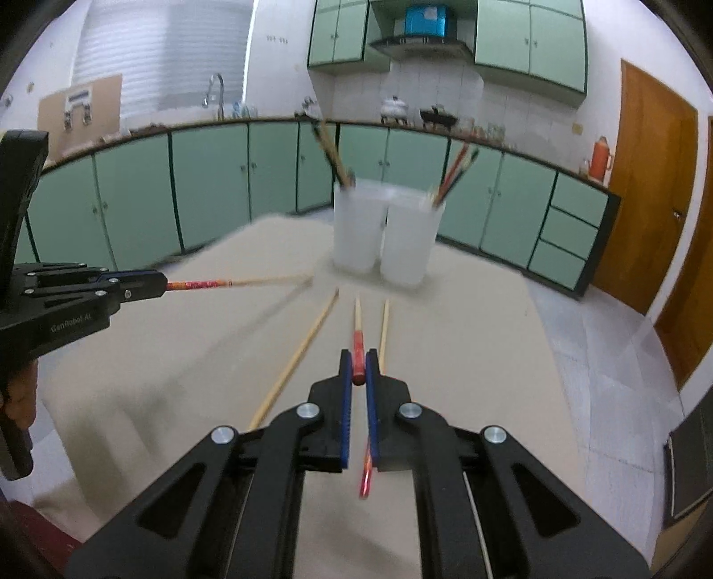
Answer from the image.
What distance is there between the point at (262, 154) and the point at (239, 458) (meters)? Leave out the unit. 1.77
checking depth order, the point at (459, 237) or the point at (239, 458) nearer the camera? point at (239, 458)
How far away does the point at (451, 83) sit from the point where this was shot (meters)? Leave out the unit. 1.69
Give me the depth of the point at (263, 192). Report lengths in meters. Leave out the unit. 1.62
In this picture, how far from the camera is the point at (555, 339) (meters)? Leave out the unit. 1.09
